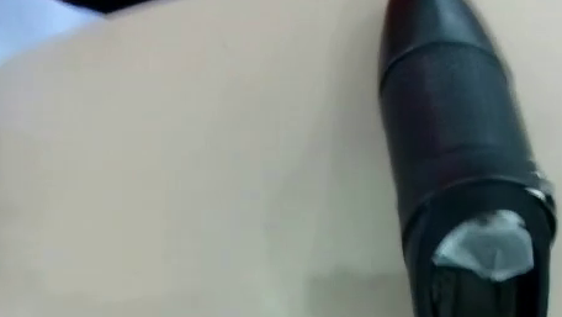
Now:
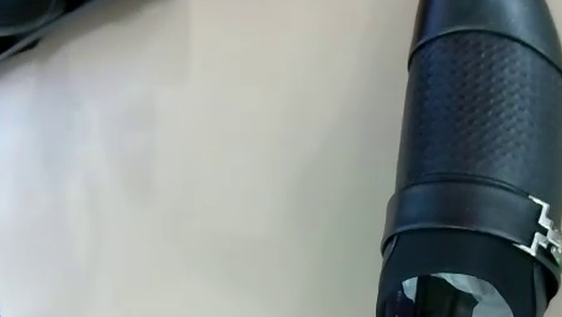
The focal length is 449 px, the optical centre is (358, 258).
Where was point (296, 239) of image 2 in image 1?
out of view
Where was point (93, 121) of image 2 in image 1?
out of view
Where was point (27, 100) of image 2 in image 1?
out of view
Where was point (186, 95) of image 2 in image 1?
out of view
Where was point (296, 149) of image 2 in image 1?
out of view
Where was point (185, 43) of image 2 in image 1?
out of view
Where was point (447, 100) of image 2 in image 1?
moved
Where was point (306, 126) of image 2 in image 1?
out of view
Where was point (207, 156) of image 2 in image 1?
out of view
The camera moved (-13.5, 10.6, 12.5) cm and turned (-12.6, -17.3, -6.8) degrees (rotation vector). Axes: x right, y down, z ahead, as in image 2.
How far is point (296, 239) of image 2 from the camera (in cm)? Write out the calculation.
Same point in image 1: out of view, so can't triangulate
Depth ~ 30.3 cm
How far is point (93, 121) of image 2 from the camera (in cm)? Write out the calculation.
Same point in image 1: out of view, so can't triangulate
Depth ~ 34.4 cm
